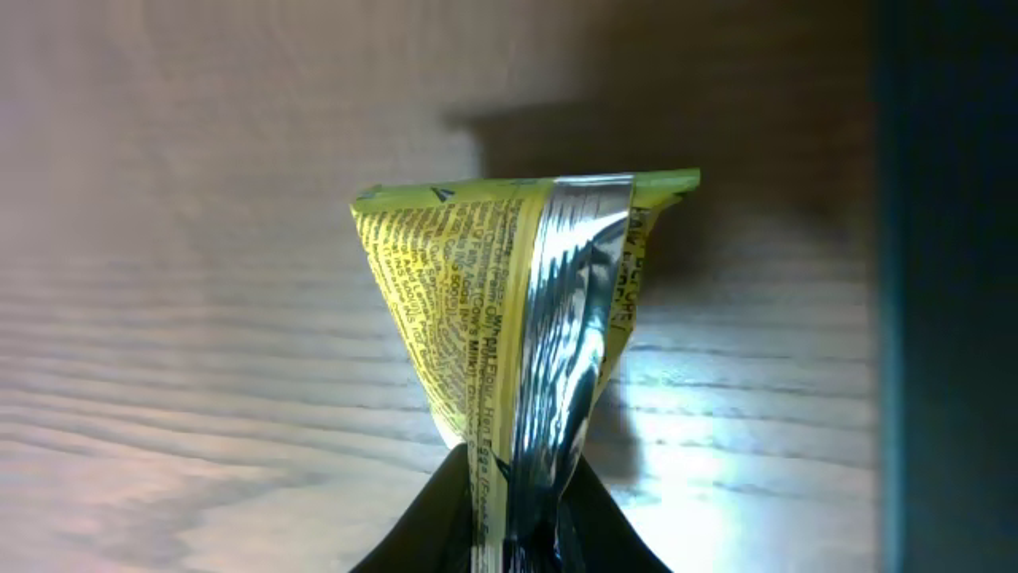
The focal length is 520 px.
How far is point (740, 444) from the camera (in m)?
0.120
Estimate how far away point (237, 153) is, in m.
0.128
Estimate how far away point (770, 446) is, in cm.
11.9
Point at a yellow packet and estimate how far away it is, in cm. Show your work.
Location: (506, 255)
Opposite edges: (525, 181), (541, 520)
Apparent size = √((541 - 525)² + (520 - 181)²) = 339 px
Physical size ≈ 5.0 cm
Distance = focal length · physical size / apparent size = 520 · 5.0 / 339 = 7.7 cm
